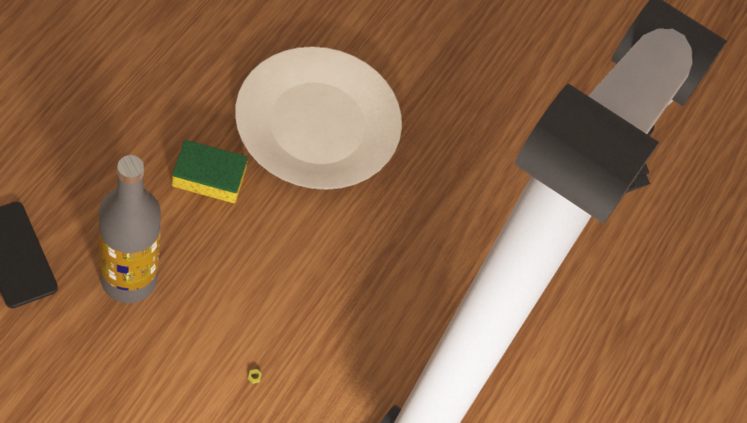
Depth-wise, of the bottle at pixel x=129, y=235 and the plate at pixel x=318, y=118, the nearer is the bottle.
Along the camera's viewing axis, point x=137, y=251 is 5.7 feet out.
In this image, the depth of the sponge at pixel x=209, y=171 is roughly 6.4 feet.
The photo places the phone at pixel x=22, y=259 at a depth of 6.2 feet.
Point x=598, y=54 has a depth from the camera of 7.2 feet.
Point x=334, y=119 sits 6.8 feet from the camera.
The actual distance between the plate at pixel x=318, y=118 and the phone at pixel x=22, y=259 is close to 1.6 feet.
